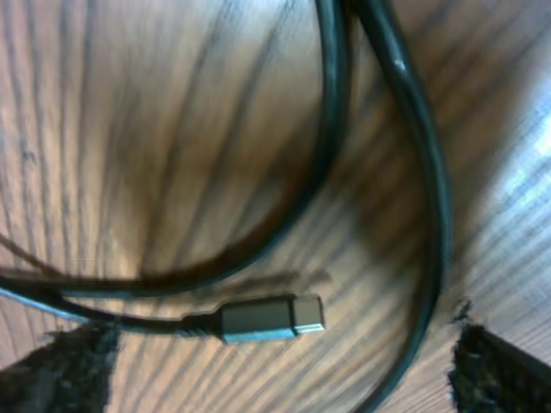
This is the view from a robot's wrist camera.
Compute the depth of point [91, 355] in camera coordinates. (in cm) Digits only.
8.4
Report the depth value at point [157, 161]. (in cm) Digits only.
8.4
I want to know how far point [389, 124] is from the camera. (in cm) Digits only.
6.8
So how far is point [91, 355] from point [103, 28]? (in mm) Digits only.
68
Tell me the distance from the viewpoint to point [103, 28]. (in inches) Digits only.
2.7
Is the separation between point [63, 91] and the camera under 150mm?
yes
